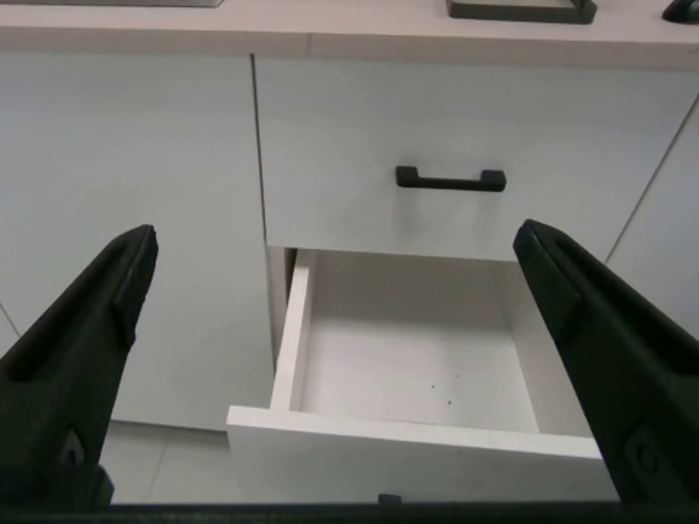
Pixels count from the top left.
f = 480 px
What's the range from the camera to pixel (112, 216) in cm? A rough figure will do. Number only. 51
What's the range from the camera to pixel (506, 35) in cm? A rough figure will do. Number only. 38
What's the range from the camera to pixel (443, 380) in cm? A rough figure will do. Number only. 62
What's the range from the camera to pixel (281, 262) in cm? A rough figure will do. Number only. 55
